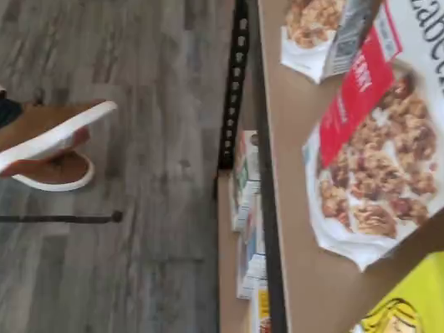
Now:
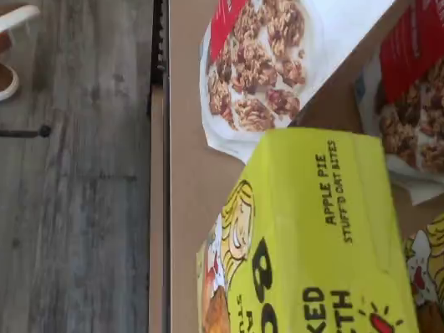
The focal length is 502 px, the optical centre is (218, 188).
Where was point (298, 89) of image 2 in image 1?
[428, 197]
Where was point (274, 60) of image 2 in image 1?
[402, 171]
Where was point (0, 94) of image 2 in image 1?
[77, 183]
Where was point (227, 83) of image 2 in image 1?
[345, 188]
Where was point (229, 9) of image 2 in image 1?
[344, 120]
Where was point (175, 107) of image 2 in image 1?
[282, 208]
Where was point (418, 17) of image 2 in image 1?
out of view
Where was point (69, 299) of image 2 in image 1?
out of view
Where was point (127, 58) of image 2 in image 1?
[193, 145]
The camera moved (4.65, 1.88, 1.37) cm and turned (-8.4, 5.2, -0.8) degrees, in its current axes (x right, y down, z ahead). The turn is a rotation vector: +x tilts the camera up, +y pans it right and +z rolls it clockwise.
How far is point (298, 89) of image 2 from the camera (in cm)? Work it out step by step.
Same point in image 1: (428, 197)
Lens distortion: small
Corrected for the turn = (428, 197) rotated by (8.4, -5.2, 0.8) degrees = (378, 126)
Disparity in x = 378 − 298 = 80 px
Pixels from centre = 378 − 218 = 160 px
Depth = (focal length × move right − pixels from centre × move ahead) / disparity = (502 × 4.65 − 160 × 1.37) / 80 = (2334.3 − 219.2) / 80 = 2115.1 / 80 = 26.4 cm
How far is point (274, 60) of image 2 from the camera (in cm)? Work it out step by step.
Same point in image 1: (402, 171)
Lens distortion: small
Corrected for the turn = (402, 171) rotated by (8.4, -5.2, 0.8) degrees = (355, 100)
Disparity in x = 355 − 274 = 81 px
Pixels from centre = 355 − 218 = 137 px
Depth = (focal length × move right − pixels from centre × move ahead) / disparity = (502 × 4.65 − 137 × 1.37) / 81 = (2334.3 − 187.69) / 81 = 2146.61 / 81 = 26.5 cm
